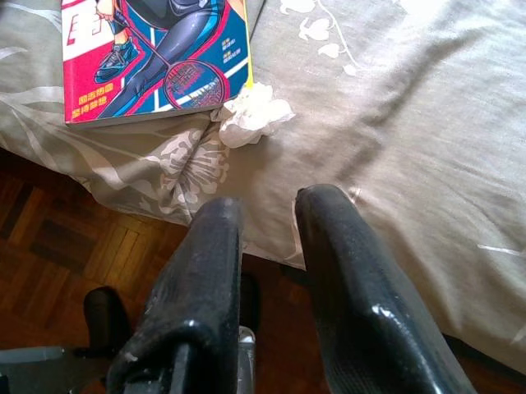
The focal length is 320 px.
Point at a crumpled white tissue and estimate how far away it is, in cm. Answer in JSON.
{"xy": [251, 116], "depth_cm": 19.9}
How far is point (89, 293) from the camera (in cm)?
69.5
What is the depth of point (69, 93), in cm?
21.2
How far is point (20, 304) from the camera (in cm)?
72.4
